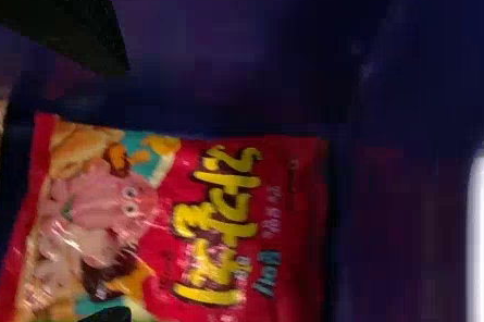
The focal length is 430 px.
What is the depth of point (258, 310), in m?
0.295
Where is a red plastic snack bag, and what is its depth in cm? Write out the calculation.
Pixel: (194, 233)
Opposite edges: (14, 228), (322, 249)
Size in the image = √((322 − 14)² + (249 − 228)²) = 309 px
Real size ≈ 22.8 cm
Distance from the camera = focal length × real size ÷ size in the image = 430 × 22.8 ÷ 309 = 31.7 cm
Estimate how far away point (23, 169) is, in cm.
36.0
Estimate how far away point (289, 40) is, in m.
0.264
